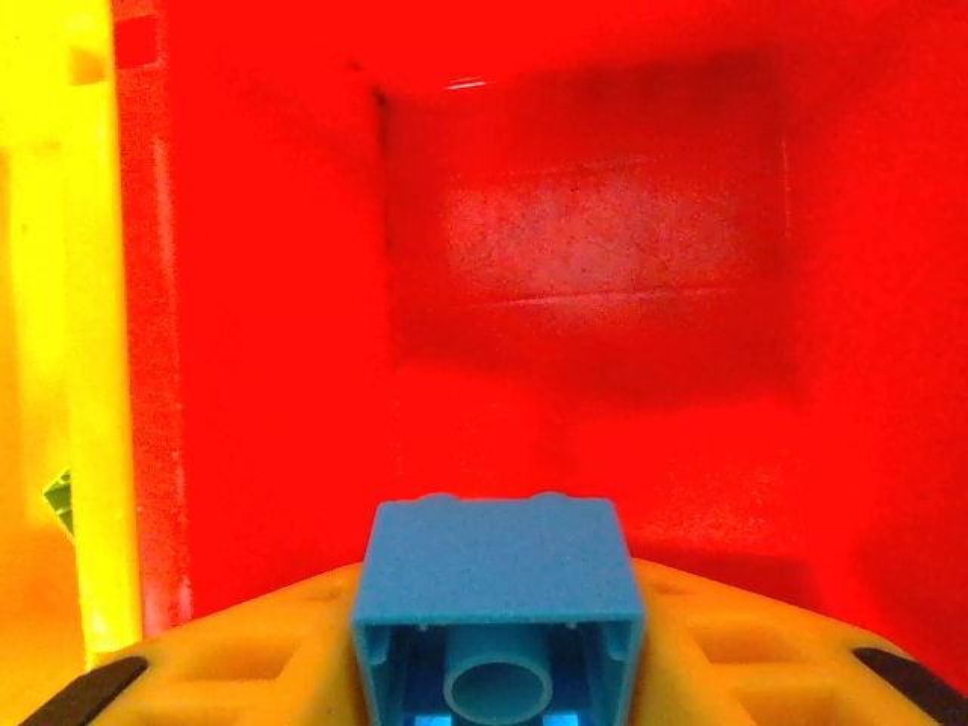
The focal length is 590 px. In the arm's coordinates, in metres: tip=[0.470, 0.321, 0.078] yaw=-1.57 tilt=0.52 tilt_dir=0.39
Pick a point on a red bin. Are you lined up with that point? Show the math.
Red bin: pixel (605, 273)
Where the gripper would land: (495, 587)
Gap right in the picture ≈ 0.018 m
Gap up in the picture ≈ 0.058 m
Picture right, in the arm's axes = (cos(yaw), sin(yaw)) = (cos(-1.57), sin(-1.57)) = (0.001, -1.000)
Picture up, in the arm's axes = (-sin(yaw), cos(yaw)) = (1.000, 0.001)
Move = gap right × picture right + gap up × picture up = 0.018 × (0.001, -1.000) + 0.058 × (1.000, 0.001) = (0.058, -0.018) m
Goal = tip + move = (0.470, 0.321) + (0.058, -0.018) = (0.528, 0.303) m
Length of the move = √(0.058² + (-0.018)²) = 0.061 m
Lined up (within 0.02 m)? 0.061 ≥ 0.02, so no
